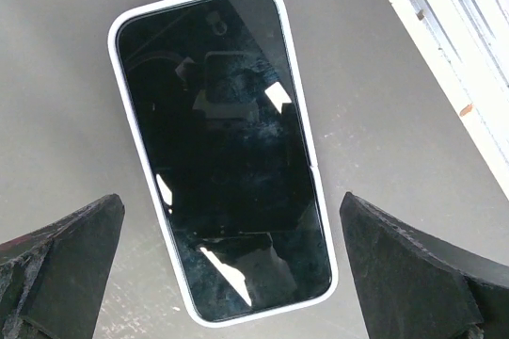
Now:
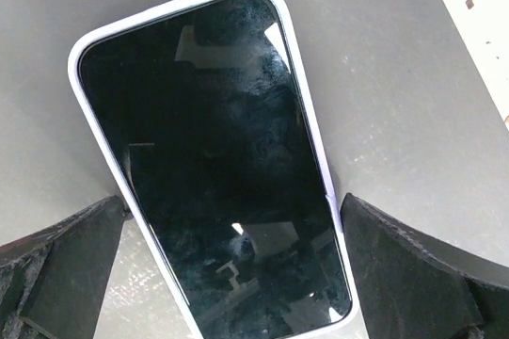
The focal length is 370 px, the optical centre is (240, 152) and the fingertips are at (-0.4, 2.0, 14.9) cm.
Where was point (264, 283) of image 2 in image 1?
[252, 249]
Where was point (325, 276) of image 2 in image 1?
[307, 247]
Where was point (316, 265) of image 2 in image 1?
[300, 234]
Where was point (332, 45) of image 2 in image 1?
[302, 35]
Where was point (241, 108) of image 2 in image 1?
[243, 82]
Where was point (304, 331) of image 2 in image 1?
[285, 304]
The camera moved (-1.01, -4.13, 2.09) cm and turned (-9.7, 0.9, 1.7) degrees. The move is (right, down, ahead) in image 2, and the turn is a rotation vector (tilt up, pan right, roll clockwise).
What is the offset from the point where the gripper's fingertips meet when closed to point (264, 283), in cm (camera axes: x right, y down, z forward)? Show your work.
Same point in image 1: (252, 249)
Lens distortion: small
Without the rotation = (252, 249) rotated by (9.7, -0.9, -1.7) degrees = (248, 184)
Parallax in y = 184 − 283 = -99 px
Pixels from centre = 184 − 152 = 32 px
Depth = (focal length × move down − pixels from centre × move ahead) / parallax = (370 × (-4.13) − 32 × 2.09) / (-99) = (-1528.1 − 66.88) / (-99) = -1594.98 / (-99) = 16.1 cm
Right of the camera = (x − centre x) × depth / focal length = (264 − 240) × 16.1 / 370 = 1.0 cm
Down from the camera = (y − centre y) × depth / focal length = (283 − 152) × 16.1 / 370 = 5.7 cm
From the fingertips = (right, down, depth) − fingertips = (1.0, 5.7, 16.1) − (-0.4, 2.0, 14.9) = (1.4, 3.7, 1.2) cm
Is that point where the fingertips would close? no
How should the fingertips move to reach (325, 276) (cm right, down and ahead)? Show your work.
Same point in image 1: (307, 247)
Lens distortion: small
Without the rotation = (307, 247) rotated by (9.7, -0.9, -1.7) degrees = (301, 180)
Parallax in y = 180 − 276 = -96 px
Pixels from centre = 180 − 152 = 28 px
Depth = (focal length × move down − pixels from centre × move ahead) / parallax = (370 × (-4.13) − 28 × 2.09) / (-96) = (-1528.1 − 58.52) / (-96) = -1586.62 / (-96) = 16.5 cm
Right of the camera = (x − centre x) × depth / focal length = (325 − 240) × 16.5 / 370 = 3.8 cm
Down from the camera = (y − centre y) × depth / focal length = (276 − 152) × 16.5 / 370 = 5.5 cm
From the fingertips = (right, down, depth) − fingertips = (3.8, 5.5, 16.5) − (-0.4, 2.0, 14.9) = (4.2, 3.5, 1.6) cm
Is that point where the fingertips would close? no
